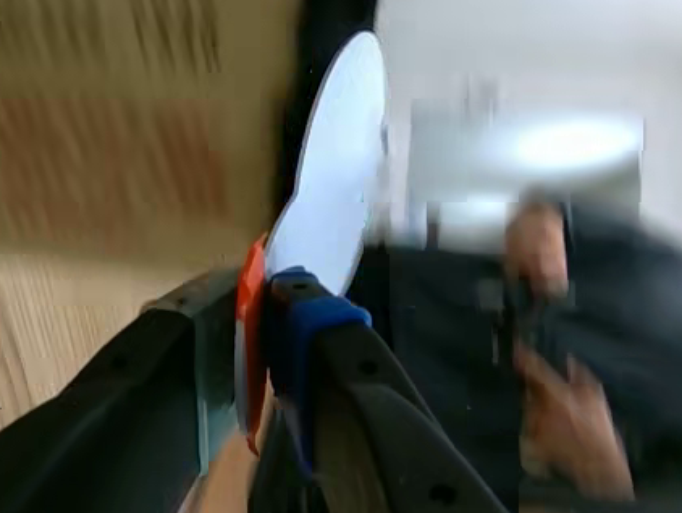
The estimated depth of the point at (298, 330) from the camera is 9.1 cm.
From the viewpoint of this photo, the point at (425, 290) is 116.1 cm away.
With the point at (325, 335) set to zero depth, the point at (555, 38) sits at 229.9 cm.
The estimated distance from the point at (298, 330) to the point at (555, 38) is 256.6 cm.
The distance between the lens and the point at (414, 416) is 7.2 cm.
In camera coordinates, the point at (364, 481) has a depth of 6.9 cm.
